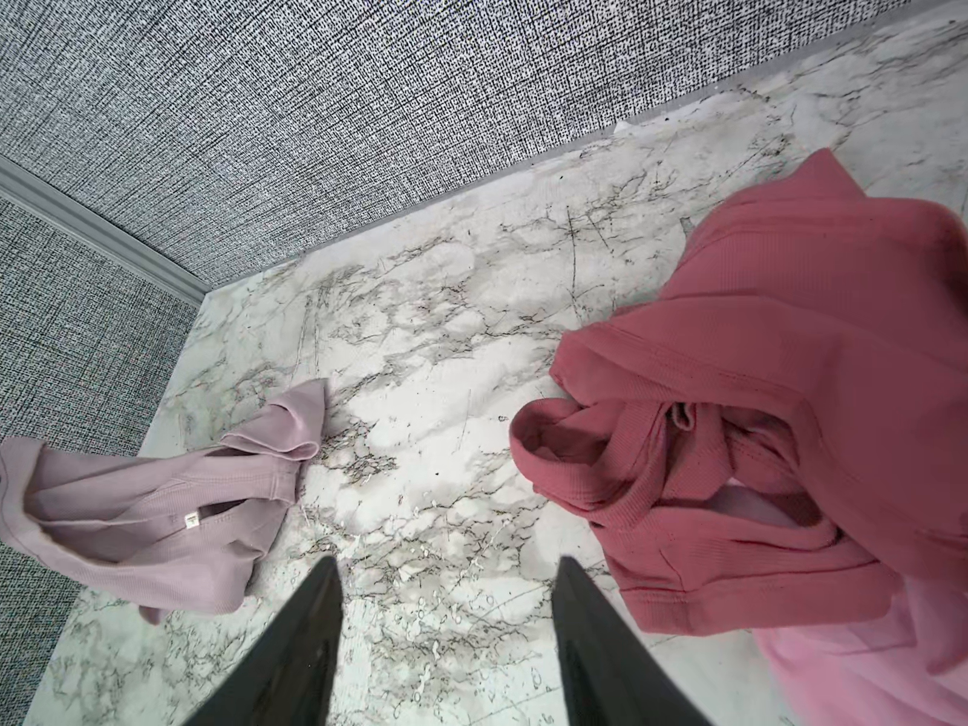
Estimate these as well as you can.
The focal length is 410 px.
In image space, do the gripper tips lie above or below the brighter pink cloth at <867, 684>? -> Above
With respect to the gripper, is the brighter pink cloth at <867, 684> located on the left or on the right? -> Right
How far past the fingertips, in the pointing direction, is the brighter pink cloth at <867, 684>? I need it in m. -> About 0.025 m
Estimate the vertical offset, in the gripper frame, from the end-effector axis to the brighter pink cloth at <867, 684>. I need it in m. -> Down: 0.097 m
